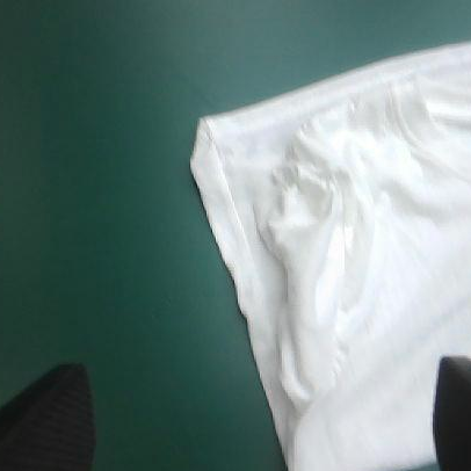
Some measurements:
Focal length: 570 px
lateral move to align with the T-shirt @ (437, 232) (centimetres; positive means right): +12.6
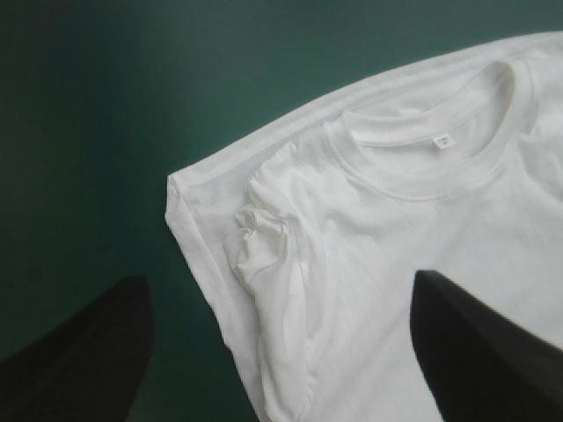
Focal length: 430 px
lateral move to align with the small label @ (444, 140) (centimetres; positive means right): +15.0
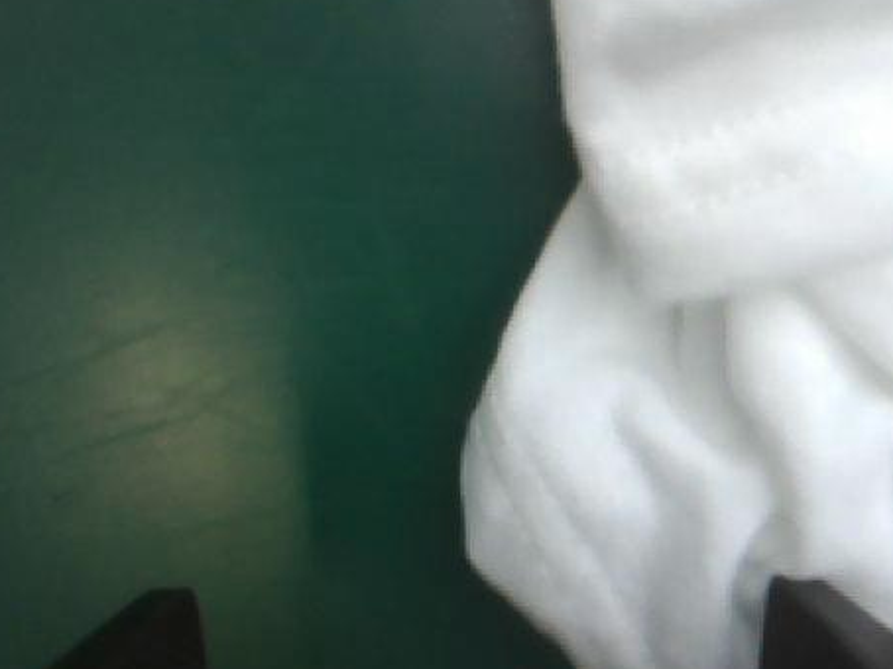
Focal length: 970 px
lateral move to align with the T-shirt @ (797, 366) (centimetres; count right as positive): +3.6
